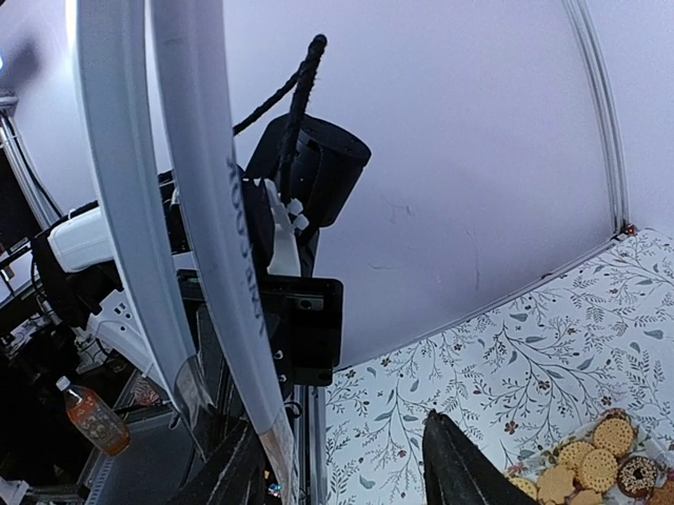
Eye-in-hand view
(1) Is the surface at x=555, y=417 or the surface at x=549, y=369 the nearer one?
Solution: The surface at x=555, y=417
